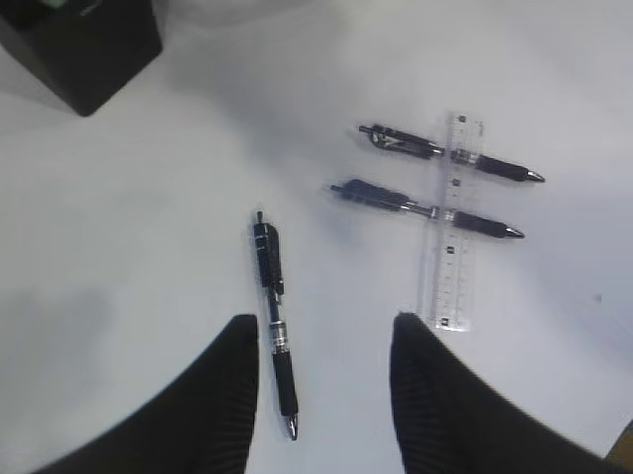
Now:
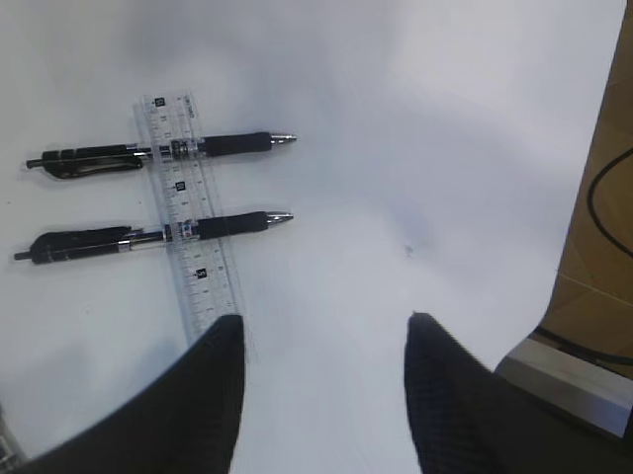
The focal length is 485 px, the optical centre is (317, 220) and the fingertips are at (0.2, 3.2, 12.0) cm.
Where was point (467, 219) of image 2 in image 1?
out of view
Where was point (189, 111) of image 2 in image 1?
[480, 132]
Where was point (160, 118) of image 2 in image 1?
[458, 130]
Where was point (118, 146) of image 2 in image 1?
[423, 139]
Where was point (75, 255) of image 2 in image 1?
[369, 203]
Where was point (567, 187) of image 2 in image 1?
out of view
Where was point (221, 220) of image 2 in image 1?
[473, 218]
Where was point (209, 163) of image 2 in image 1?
[479, 174]
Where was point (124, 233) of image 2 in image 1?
[405, 201]
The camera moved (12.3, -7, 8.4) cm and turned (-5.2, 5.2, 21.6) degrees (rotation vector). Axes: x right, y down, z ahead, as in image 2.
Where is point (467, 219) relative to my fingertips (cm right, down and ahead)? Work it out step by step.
Match in image 1: out of view, so can't triangulate
Depth by eye ≈ 30.8 cm
Right of the camera = (x - centre x) * depth / focal length = (467 - 317) * 30.8 / 485 = 9.5 cm
Down from the camera = (y - centre y) * depth / focal length = (219 - 220) * 30.8 / 485 = -0.1 cm
From the fingertips = (right, down, depth) - fingertips = (9.5, -0.1, 30.8) - (0.2, 3.2, 12.0) = (9.3, -3.3, 18.8) cm
Is that point where the fingertips would close? no
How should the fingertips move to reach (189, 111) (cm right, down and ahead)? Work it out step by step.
Match in image 1: (480, 132)
Lens distortion: small
Corrected for the turn = (480, 132) rotated by (5.2, -5.2, -21.6) degrees = (385, 43)
Parallax in x = 385 - 189 = 196 px
Pixels from centre = 385 - 317 = 68 px
Depth = (focal length * move right - pixels from centre * move ahead) / parallax = (485 * 12.3 - 68 * 8.4) / 196 = (5965.5 - 571.2) / 196 = 5394.3 / 196 = 27.5 cm
Right of the camera = (x - centre x) * depth / focal length = (189 - 317) * 27.5 / 485 = -7.3 cm
Down from the camera = (y - centre y) * depth / focal length = (111 - 220) * 27.5 / 485 = -6.2 cm
From the fingertips = (right, down, depth) - fingertips = (-7.3, -6.2, 27.5) - (0.2, 3.2, 12.0) = (-7.5, -9.4, 15.5) cm
Is that point where the fingertips would close? no
